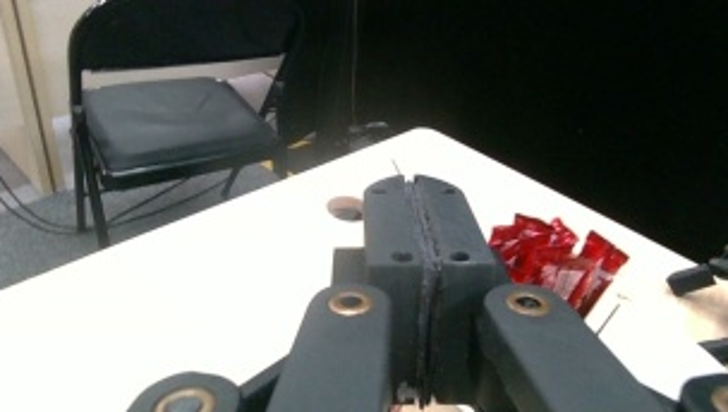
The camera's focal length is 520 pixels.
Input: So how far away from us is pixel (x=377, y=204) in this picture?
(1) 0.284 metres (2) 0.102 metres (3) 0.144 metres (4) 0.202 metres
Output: 2
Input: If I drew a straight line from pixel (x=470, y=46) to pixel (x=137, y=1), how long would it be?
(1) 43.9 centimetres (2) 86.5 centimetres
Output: 2
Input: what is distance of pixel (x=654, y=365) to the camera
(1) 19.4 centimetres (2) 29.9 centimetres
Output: 2
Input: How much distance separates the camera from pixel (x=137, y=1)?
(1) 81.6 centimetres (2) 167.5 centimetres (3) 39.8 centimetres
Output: 1
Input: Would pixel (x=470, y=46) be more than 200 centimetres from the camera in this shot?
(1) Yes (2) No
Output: 2
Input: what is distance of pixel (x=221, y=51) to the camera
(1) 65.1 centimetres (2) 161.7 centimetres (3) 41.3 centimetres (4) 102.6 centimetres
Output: 4
